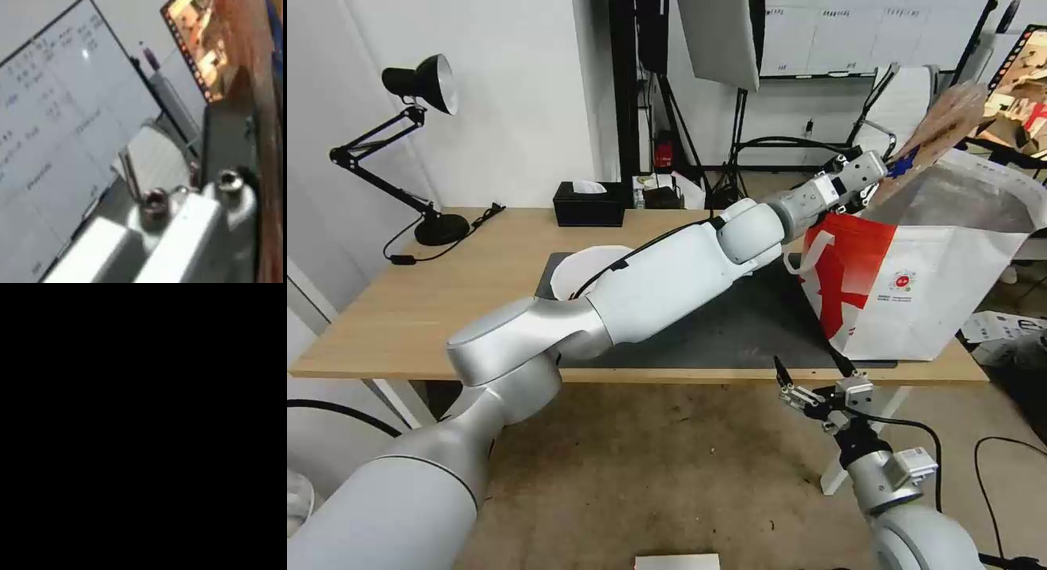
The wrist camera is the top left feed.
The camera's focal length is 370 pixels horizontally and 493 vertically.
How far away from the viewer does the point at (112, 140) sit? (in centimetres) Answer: 308.4cm
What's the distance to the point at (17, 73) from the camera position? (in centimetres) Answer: 283.6cm
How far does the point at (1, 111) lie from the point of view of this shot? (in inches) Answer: 107.5in
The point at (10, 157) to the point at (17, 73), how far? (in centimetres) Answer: 46.3cm
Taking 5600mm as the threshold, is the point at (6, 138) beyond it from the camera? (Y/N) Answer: N
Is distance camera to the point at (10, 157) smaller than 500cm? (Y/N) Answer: Y
